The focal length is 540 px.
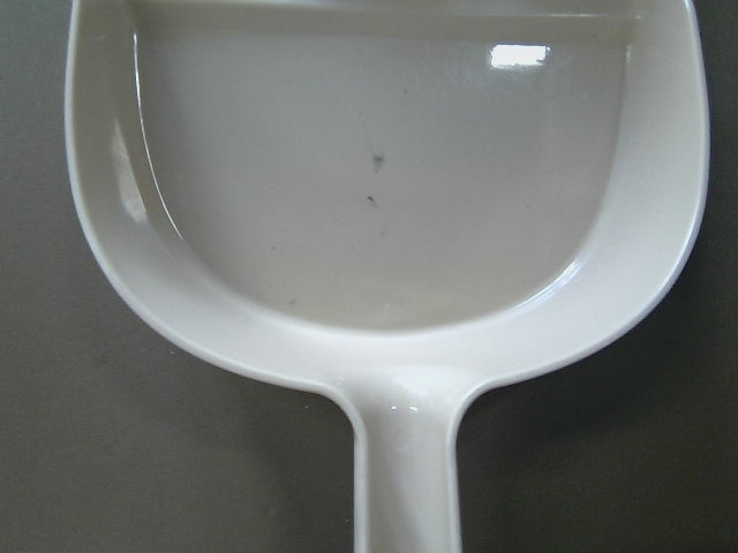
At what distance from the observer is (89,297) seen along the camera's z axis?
215 millimetres

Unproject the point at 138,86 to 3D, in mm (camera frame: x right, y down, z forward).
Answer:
(-94, -78, 218)

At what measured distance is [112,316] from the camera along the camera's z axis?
21.5 cm

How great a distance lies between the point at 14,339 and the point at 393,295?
0.500 ft

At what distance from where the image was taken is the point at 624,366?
0.748 feet

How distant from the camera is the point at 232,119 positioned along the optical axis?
0.723 ft

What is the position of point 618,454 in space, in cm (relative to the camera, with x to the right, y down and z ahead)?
(10.5, 7.4, 22.5)

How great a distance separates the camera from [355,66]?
225 millimetres

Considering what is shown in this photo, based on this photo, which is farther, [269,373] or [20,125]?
[20,125]

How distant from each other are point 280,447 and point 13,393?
0.353ft

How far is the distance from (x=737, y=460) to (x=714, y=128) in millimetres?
145

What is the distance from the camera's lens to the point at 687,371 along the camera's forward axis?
0.753 feet

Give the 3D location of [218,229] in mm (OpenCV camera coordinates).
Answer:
(-61, -20, 217)

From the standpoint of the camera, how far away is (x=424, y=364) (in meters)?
0.206

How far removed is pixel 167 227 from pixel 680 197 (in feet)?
0.685

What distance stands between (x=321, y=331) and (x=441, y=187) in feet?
0.256

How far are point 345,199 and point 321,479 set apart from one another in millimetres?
115

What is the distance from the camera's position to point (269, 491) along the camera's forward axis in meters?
0.215

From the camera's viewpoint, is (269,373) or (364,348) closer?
(269,373)

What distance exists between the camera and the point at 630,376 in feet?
0.747

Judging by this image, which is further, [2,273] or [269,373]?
[2,273]

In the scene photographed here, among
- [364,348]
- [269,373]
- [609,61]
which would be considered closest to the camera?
[269,373]

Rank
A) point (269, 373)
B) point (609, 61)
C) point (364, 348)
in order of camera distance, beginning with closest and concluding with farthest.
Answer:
point (269, 373), point (364, 348), point (609, 61)
